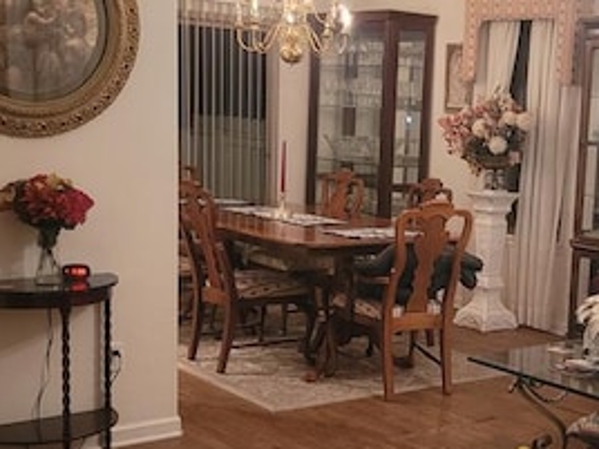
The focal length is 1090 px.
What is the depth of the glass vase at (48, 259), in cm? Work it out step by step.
Opposite edges: (49, 226), (47, 285)
True size ≈ 21.8 cm
Size in the image = √((49 - 47)² + (285 - 226)²) = 59 px
Distance from the camera = focal length · true size / size in the image = 1090 · 21.8 / 59 = 402.7 cm
